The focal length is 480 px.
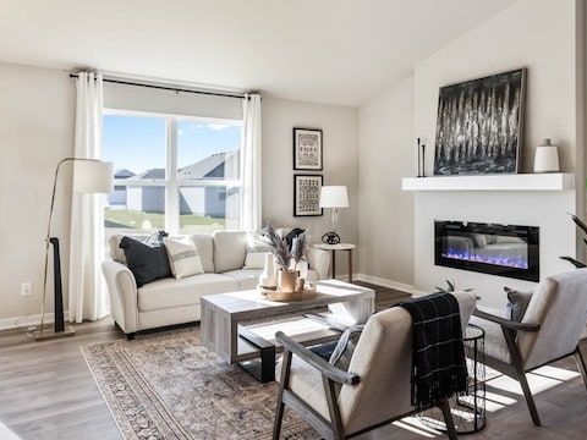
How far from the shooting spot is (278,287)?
11.9 ft

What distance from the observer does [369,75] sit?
5.78 meters

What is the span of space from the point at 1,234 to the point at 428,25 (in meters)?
4.58

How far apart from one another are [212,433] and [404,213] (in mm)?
4203

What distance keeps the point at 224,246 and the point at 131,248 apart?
1.09 metres

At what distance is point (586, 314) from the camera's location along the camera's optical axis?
2785 millimetres

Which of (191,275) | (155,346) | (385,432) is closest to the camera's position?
(385,432)

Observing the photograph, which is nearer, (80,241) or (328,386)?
(328,386)

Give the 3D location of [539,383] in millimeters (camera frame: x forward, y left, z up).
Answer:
(3170, -1674, -1109)

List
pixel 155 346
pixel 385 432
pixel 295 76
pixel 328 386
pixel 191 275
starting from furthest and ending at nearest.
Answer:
pixel 295 76, pixel 191 275, pixel 155 346, pixel 385 432, pixel 328 386

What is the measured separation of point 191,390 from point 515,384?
217 centimetres

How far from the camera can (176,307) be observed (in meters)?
4.43

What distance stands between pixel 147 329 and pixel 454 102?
382 cm

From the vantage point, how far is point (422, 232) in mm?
5543

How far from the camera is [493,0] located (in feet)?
14.3

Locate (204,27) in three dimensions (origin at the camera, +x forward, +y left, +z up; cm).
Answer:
(431, 79, 173)

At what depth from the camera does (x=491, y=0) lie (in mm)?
4338

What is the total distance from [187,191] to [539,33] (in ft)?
13.3

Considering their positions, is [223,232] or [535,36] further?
[223,232]

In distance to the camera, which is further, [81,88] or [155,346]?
[81,88]

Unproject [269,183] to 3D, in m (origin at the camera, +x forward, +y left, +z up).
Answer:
(6.22, 0.31, 0.47)

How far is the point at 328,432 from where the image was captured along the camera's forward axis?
2.00m

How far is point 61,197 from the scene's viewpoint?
484 centimetres
